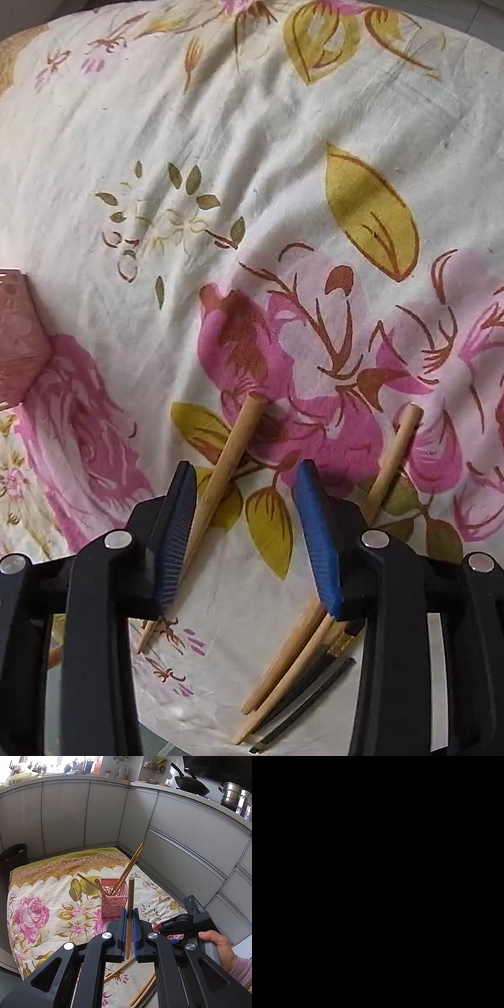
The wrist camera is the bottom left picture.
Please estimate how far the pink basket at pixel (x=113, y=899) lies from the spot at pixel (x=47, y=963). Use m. roughly 0.265 m
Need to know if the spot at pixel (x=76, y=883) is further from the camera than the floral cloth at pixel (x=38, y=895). Yes
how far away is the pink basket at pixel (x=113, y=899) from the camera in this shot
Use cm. Somewhere near 31.2 cm.
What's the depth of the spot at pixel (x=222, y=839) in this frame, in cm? That's 50.9 cm.
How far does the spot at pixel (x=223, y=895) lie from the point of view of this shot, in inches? Looks like 23.3 in.
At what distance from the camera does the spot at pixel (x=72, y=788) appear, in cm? 68.1 cm or so.
